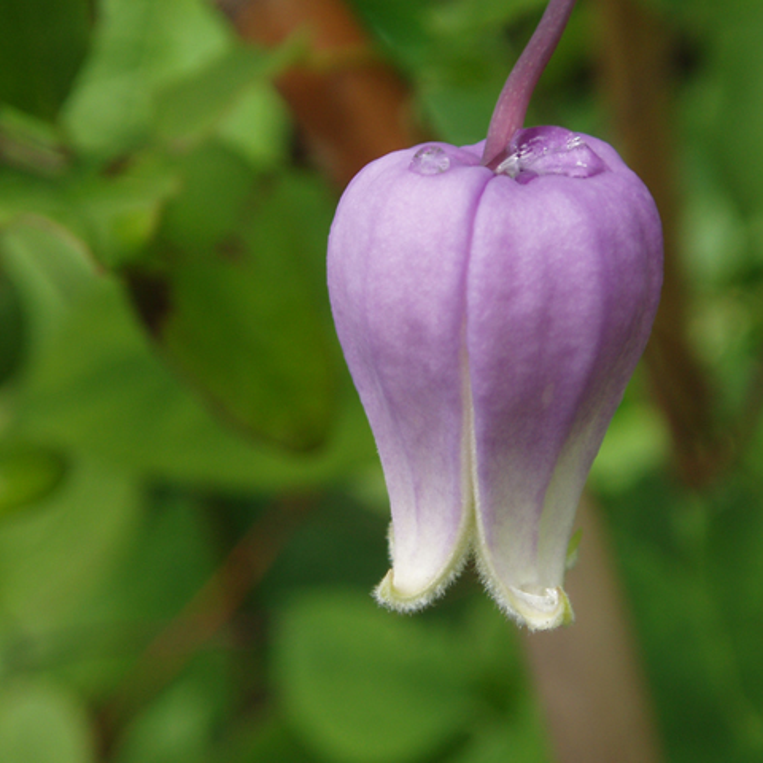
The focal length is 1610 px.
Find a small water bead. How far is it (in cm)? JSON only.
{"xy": [550, 156], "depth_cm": 8.1}
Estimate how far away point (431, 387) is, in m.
0.082
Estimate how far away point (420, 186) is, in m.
0.079
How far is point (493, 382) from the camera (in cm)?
8.0
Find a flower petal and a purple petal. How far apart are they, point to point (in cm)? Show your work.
Flower petal: pixel (553, 358), depth ≈ 8.0 cm
Purple petal: pixel (410, 348), depth ≈ 8.1 cm
Gap across the image ≈ 0.7 cm
Depth gap = 8.1 - 8.0 = 0.1 cm
Straight-line distance = √(gap across the image² + depth gap²) = √(0.7² + 0.1²) = 0.7 cm
